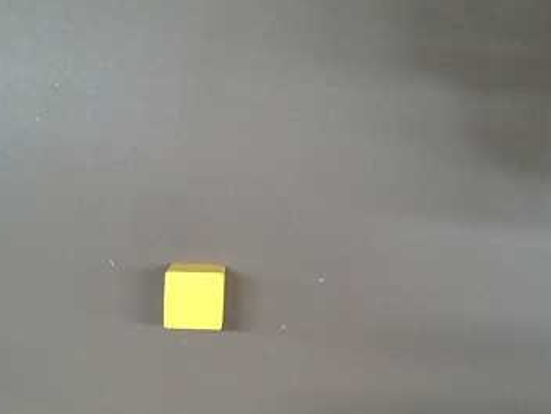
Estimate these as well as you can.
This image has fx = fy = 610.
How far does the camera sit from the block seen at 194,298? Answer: 50 cm
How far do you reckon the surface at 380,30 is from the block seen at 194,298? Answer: 28 cm
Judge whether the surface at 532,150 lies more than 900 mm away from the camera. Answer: no
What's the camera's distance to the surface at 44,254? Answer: 55 cm
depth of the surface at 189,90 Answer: 54 cm
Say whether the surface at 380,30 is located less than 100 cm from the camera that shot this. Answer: yes
